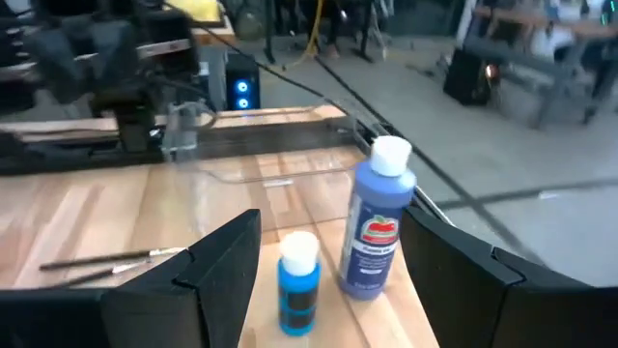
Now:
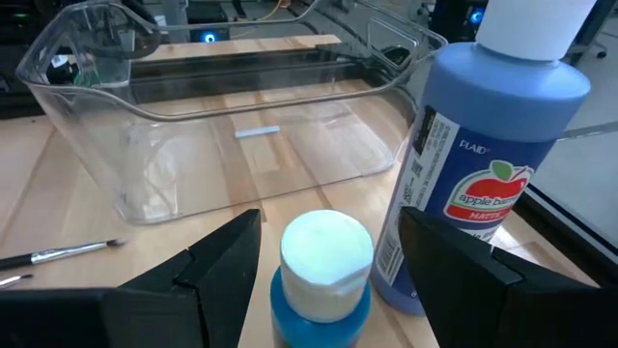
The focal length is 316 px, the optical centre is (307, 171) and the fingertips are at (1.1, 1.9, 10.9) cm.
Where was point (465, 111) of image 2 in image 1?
[364, 194]
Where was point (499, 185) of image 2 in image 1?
[380, 226]
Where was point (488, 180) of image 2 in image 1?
[375, 223]
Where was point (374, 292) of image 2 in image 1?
[337, 285]
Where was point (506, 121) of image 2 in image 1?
[378, 199]
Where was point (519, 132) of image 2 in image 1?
[384, 204]
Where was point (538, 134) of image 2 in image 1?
[392, 205]
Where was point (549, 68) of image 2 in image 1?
[396, 179]
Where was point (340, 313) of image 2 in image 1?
[305, 273]
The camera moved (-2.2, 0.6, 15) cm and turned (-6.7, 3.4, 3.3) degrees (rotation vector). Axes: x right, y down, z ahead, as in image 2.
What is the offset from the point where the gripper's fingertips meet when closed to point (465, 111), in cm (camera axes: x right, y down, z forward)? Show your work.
Match in image 1: (364, 194)
Lens distortion: small
Without the rotation = (364, 194) rotated by (6.7, -3.4, -3.3) degrees = (345, 154)
Shift in x = 345 - 465 = -120 px
Pixels from centre = 345 - 307 = 38 px
Depth = (focal length × move right - pixels from centre × move ahead) / shift = (316 × (-2.2) - 38 × 15) / (-120) = (-695.2 - 570) / (-120) = -1265.2 / (-120) = 10.5 cm
Right of the camera = (x - centre x) × depth / focal length = (465 - 307) × 10.5 / 316 = 5.2 cm
Down from the camera = (y - centre y) × depth / focal length = (111 - 171) × 10.5 / 316 = -2.0 cm
Offset = (right, down, depth) - fingertips = (5.2, -2.0, 10.5) - (1.1, 1.9, 10.9) = (4.1, -3.9, -0.4) cm
Between the fingers? no
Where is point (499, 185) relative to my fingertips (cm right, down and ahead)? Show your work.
Match in image 1: (380, 226)
Lens distortion: small
Without the rotation = (380, 226) rotated by (6.7, -3.4, -3.3) degrees = (362, 184)
Shift in x = 362 - 499 = -137 px
Pixels from centre = 362 - 307 = 55 px
Depth = (focal length × move right - pixels from centre × move ahead) / shift = (316 × (-2.2) - 55 × 15) / (-137) = (-695.2 - 825) / (-137) = -1520.2 / (-137) = 11.1 cm
Right of the camera = (x - centre x) × depth / focal length = (499 - 307) × 11.1 / 316 = 6.7 cm
Down from the camera = (y - centre y) × depth / focal length = (185 - 171) × 11.1 / 316 = 0.5 cm
Offset = (right, down, depth) - fingertips = (6.7, 0.5, 11.1) - (1.1, 1.9, 10.9) = (5.6, -1.4, 0.2) cm
Between the fingers? no
